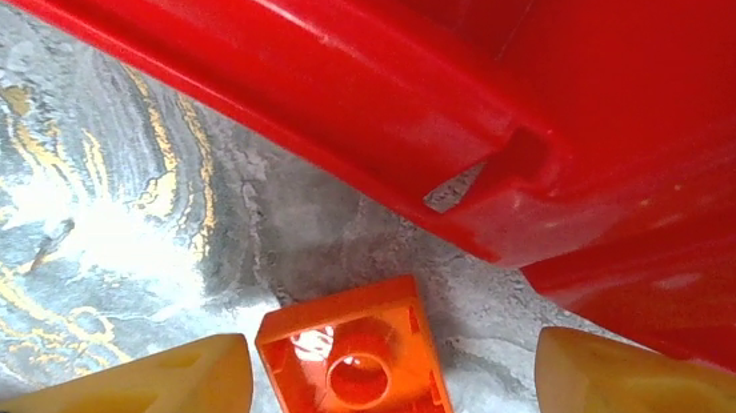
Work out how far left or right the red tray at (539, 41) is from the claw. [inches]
right 0.9
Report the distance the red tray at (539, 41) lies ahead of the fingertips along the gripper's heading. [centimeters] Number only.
1.2
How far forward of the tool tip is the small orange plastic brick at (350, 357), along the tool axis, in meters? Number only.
0.010
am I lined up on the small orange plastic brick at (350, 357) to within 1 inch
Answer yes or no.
Yes
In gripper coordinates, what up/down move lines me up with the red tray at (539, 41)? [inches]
up 2.1
